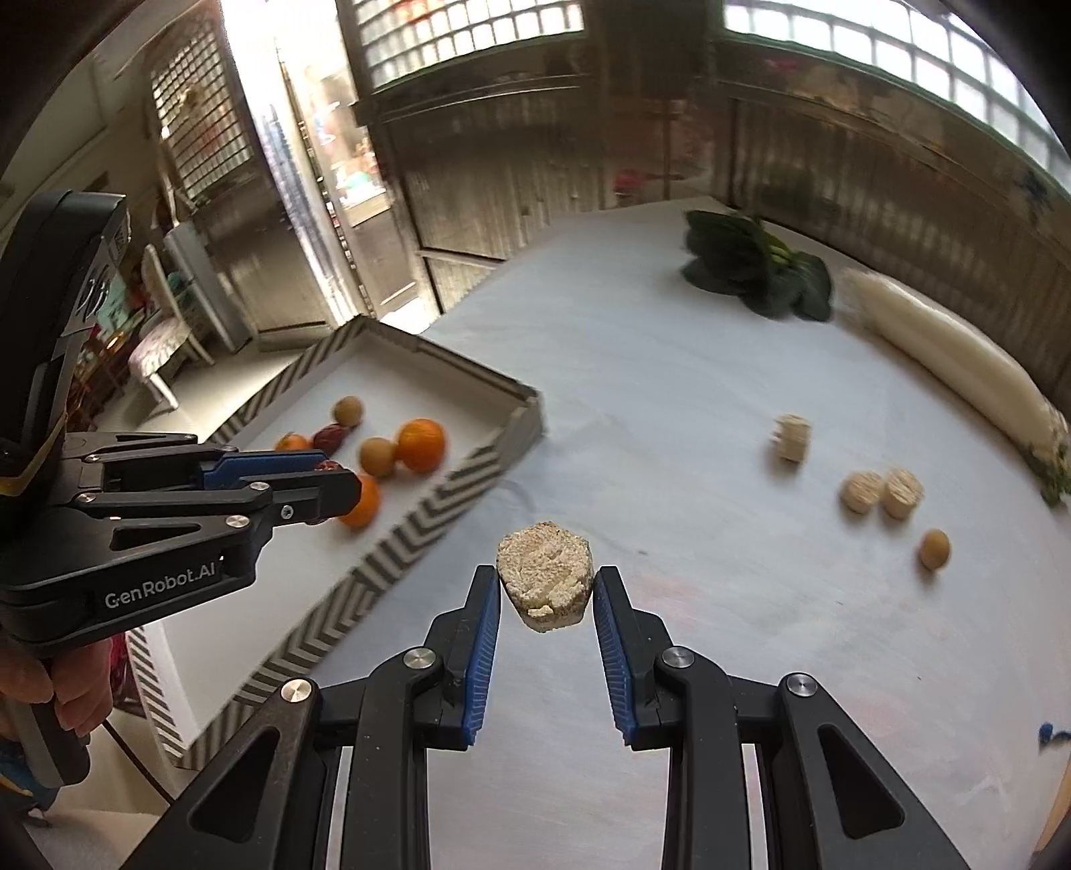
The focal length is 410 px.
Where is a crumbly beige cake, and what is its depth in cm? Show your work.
Position in the image: (545, 575)
Opposite edges: (532, 525), (566, 626)
Apparent size = √((566 - 532)² + (626 - 525)²) = 107 px
Physical size ≈ 3.2 cm
Depth = focal length · physical size / apparent size = 410 · 3.2 / 107 = 12.3 cm
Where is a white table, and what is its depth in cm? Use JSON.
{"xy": [669, 401], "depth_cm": 27.1}
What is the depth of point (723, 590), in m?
0.192
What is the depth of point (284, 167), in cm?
110.2
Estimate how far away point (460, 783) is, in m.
0.152
